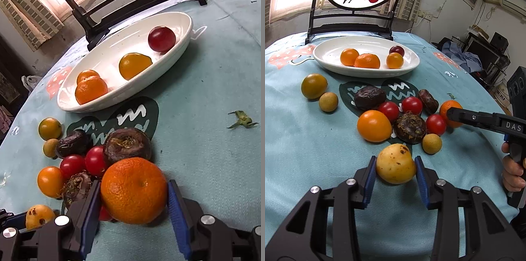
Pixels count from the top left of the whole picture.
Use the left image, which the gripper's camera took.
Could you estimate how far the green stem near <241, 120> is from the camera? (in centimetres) Its depth is about 12.9 centimetres.
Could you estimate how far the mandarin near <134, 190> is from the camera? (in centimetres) Its depth is about 10.5 centimetres.
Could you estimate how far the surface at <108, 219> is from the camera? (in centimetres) Its depth is about 13.2 centimetres.
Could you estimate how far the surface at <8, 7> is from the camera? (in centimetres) Its depth is about 84.9 centimetres.
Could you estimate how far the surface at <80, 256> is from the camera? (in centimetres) Its depth is about 6.3 centimetres.
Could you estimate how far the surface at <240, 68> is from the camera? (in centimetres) Its depth is about 16.0 centimetres.
